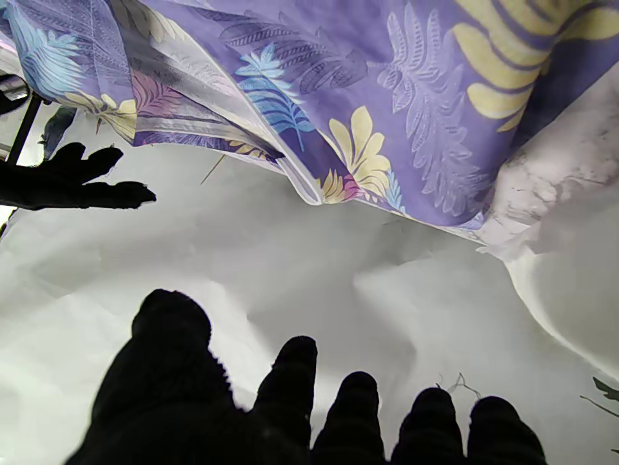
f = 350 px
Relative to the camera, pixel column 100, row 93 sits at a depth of 273 mm.
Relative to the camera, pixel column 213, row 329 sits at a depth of 725 mm.
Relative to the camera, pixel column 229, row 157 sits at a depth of 786 mm.
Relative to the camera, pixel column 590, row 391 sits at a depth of 537 mm.
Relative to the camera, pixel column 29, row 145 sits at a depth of 943 mm.
